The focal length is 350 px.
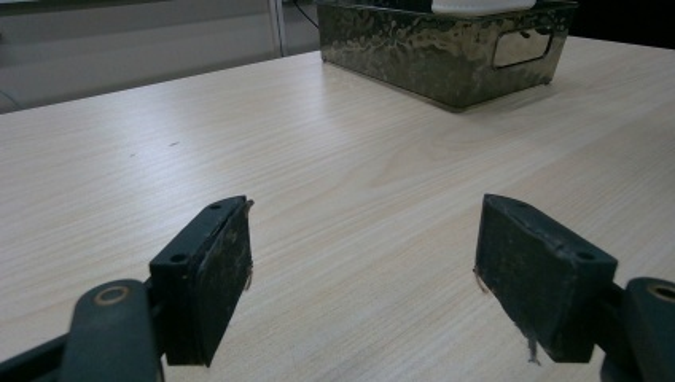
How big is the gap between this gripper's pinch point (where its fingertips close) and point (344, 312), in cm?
6.2

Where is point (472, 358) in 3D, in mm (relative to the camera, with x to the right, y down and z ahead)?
(53, 66, 135)

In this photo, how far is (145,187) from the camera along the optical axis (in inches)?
9.40

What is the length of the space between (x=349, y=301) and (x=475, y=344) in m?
0.055

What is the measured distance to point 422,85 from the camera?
0.354 m

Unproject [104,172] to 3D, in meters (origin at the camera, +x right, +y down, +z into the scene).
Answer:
(-0.174, -0.014, 0.255)

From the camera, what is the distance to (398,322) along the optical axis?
0.149m

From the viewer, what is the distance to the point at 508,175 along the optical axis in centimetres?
24.3

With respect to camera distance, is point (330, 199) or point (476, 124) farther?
point (476, 124)

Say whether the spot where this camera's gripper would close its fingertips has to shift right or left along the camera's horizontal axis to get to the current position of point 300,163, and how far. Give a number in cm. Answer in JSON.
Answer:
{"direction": "left", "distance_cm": 3.8}

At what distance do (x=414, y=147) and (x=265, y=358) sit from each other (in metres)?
0.199

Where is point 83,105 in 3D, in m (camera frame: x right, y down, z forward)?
(-0.275, -0.092, 0.370)

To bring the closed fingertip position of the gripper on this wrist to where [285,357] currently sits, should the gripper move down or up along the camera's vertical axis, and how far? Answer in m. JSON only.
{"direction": "down", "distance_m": 0.059}

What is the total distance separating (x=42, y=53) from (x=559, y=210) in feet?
4.967

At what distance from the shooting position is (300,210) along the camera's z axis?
0.214 m

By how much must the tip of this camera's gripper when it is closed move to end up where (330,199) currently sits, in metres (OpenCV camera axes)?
(-0.014, -0.002, 0.111)

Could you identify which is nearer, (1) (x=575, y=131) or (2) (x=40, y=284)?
(2) (x=40, y=284)

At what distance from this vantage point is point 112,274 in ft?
0.568

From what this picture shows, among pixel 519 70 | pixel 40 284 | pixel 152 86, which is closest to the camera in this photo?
pixel 40 284

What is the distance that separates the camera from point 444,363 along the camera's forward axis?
0.439 ft

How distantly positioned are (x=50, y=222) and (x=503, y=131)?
1.121 feet

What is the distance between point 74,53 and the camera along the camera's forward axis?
115.9cm

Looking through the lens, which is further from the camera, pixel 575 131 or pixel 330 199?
pixel 575 131

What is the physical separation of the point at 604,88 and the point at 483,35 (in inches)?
7.98

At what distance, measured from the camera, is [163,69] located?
1311 millimetres

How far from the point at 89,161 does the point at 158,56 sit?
47.92 inches

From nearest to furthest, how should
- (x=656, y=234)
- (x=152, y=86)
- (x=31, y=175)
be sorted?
(x=656, y=234) → (x=31, y=175) → (x=152, y=86)
